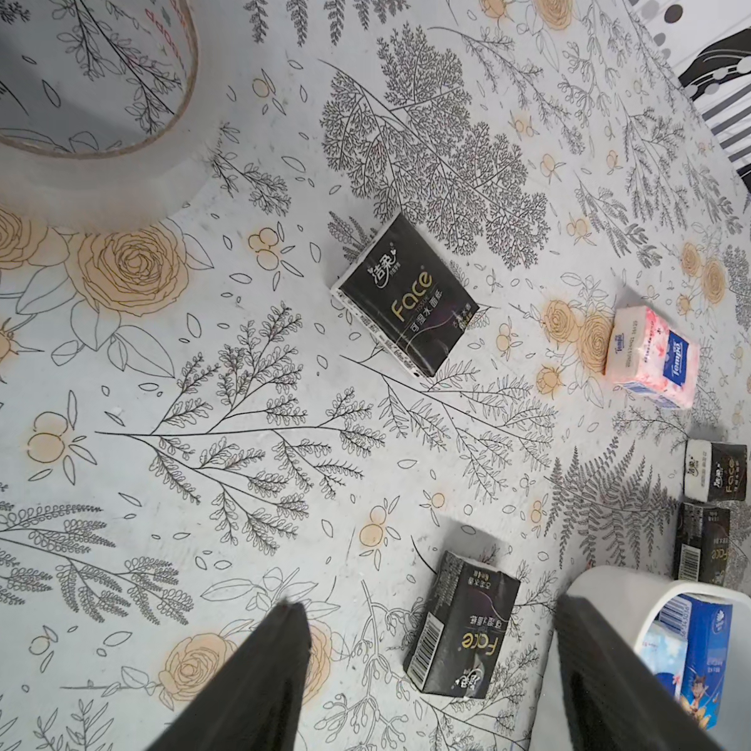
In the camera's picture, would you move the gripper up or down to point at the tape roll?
up
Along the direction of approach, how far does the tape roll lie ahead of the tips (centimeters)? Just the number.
12.1
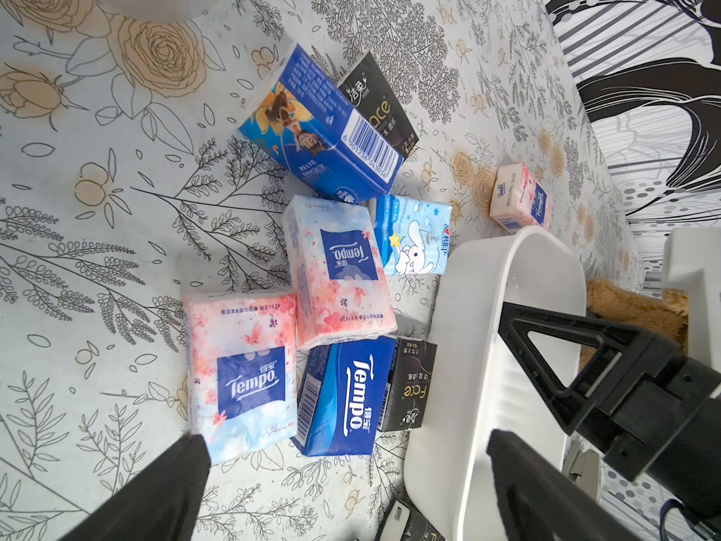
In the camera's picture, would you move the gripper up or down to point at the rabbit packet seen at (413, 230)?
up
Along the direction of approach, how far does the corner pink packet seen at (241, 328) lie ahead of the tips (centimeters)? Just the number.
5.6
